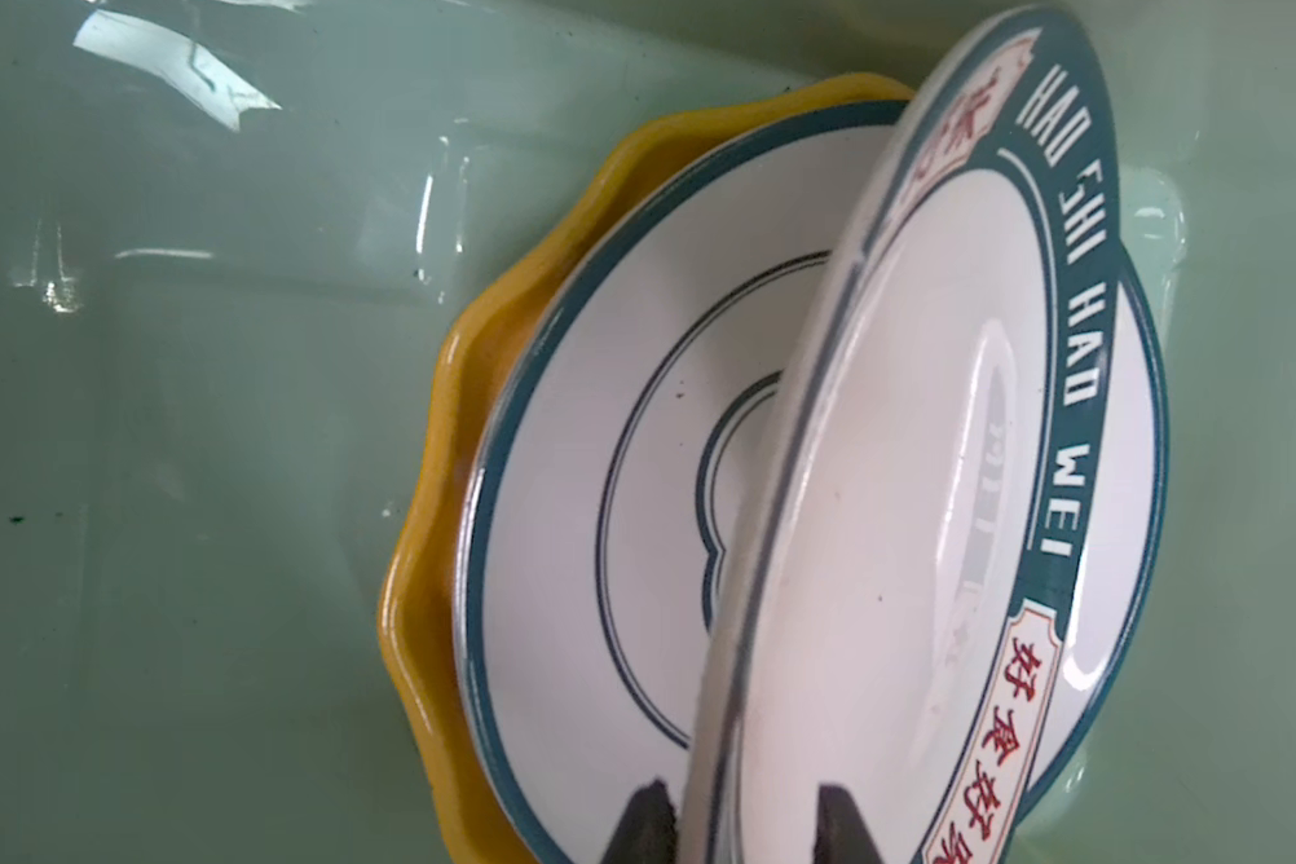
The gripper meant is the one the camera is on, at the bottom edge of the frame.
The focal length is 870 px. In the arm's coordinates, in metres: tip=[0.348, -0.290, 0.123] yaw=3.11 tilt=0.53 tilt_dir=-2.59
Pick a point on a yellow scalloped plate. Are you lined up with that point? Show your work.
Yellow scalloped plate: at (490, 334)
Where the gripper would land: (735, 832)
Offset right in the image ≈ -0.008 m
Offset up in the image ≈ 0.039 m
Image right, in the arm's axes = (cos(yaw), sin(yaw)) = (cos(3.11), sin(3.11)) = (-1.000, 0.032)
Image up, in the arm's axes = (-sin(yaw), cos(yaw)) = (-0.032, -1.000)
Move = offset right × image right + offset up × image up = -0.008 × (-1.000, 0.032) + 0.039 × (-0.032, -1.000) = (0.007, -0.039) m
Goal = tip + move = (0.348, -0.290) + (0.007, -0.039) = (0.355, -0.329) m
Distance to move = √(0.007² + (-0.039)²) = 0.040 m
Lined up (within 0.02 m)? 0.040 ≥ 0.02, so no
